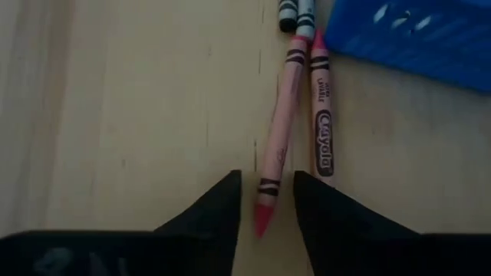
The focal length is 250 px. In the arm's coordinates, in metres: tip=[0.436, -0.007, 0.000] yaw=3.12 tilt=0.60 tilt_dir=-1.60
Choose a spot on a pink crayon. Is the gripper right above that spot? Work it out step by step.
Pink crayon: at (278, 131)
Going straight down, the gripper lands at: (270, 183)
Error right in the picture ≈ 0.004 m
Error up in the picture ≈ 0.022 m
Picture right, in the arm's axes = (cos(yaw), sin(yaw)) = (cos(3.12), sin(3.12)) = (-1.000, 0.022)
Picture up, in the arm's axes = (-sin(yaw), cos(yaw)) = (-0.022, -1.000)
Move = error right · picture right + error up · picture up = 0.004 · (-1.000, 0.022) + 0.022 · (-0.022, -1.000) = (-0.004, -0.022) m
New position = tip + move = (0.436, -0.007) + (-0.004, -0.022) = (0.432, -0.029) m
Length of the move = √((-0.004)² + (-0.022)²) = 0.022 m
Lined up (within 0.02 m)? 0.022 ≥ 0.02, so no
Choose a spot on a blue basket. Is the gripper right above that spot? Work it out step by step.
Blue basket: at (415, 34)
Going straight down, the gripper lands at: (270, 183)
Error right in the picture ≈ 0.050 m
Error up in the picture ≈ 0.049 m
Picture right, in the arm's axes = (cos(yaw), sin(yaw)) = (cos(3.12), sin(3.12)) = (-1.000, 0.022)
Picture up, in the arm's axes = (-sin(yaw), cos(yaw)) = (-0.022, -1.000)
Move = error right · picture right + error up · picture up = 0.050 · (-1.000, 0.022) + 0.049 · (-0.022, -1.000) = (-0.051, -0.048) m
New position = tip + move = (0.436, -0.007) + (-0.051, -0.048) = (0.385, -0.055) m
Length of the move = √((-0.051)² + (-0.048)²) = 0.070 m
Lined up (within 0.02 m)? 0.070 ≥ 0.02, so no
